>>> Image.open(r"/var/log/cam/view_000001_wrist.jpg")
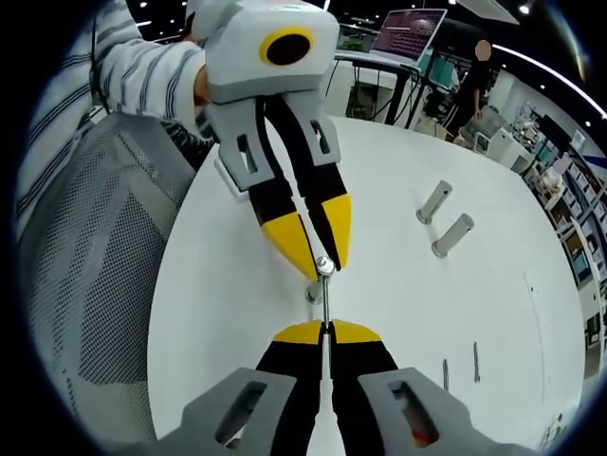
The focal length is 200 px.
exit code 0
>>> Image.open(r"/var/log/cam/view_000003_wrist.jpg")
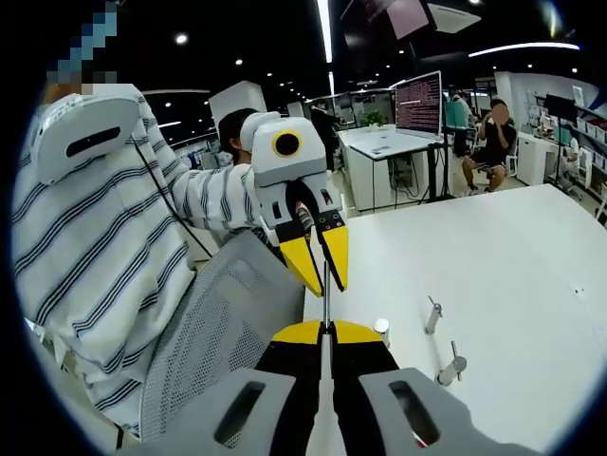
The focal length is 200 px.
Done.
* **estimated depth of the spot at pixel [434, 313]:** 21.1 centimeters
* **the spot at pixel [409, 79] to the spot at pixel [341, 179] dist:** 269.8 centimeters
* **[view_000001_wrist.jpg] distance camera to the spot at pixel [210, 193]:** 24.1 centimeters
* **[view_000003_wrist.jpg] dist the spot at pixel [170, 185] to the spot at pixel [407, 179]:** 240.3 centimeters
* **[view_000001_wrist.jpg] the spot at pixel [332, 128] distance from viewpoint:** 12.6 centimeters
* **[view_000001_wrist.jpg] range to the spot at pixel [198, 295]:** 16.2 centimeters
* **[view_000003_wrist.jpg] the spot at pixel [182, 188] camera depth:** 30.9 centimeters
